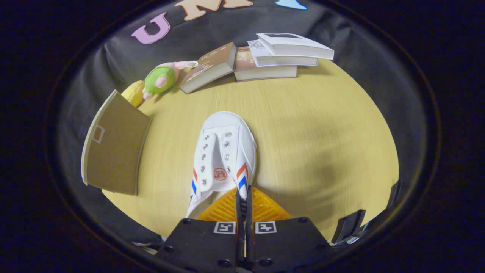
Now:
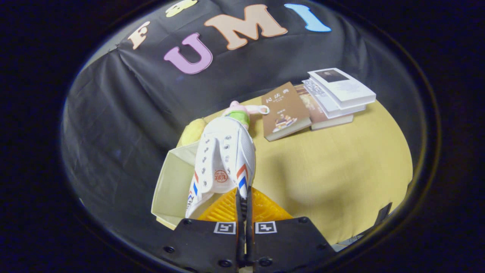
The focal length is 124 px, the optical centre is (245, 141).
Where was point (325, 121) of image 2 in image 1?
[253, 71]
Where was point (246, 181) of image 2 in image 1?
on the gripper
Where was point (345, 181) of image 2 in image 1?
[268, 145]
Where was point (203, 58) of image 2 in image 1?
[161, 30]
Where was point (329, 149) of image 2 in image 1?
[250, 100]
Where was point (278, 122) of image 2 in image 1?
[196, 72]
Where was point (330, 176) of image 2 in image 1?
hidden
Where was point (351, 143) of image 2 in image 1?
[286, 96]
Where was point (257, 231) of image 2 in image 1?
on the gripper
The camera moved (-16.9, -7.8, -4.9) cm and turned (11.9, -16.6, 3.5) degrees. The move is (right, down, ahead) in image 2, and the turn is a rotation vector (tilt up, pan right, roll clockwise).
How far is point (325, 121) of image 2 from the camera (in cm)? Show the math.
In image 1: (253, 71)
Lens distortion: too large to triangulate
Depth ≈ 34.1 cm
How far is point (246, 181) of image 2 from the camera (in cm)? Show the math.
In image 1: it moves with the camera, so can't triangulate
Depth ≈ 13.4 cm
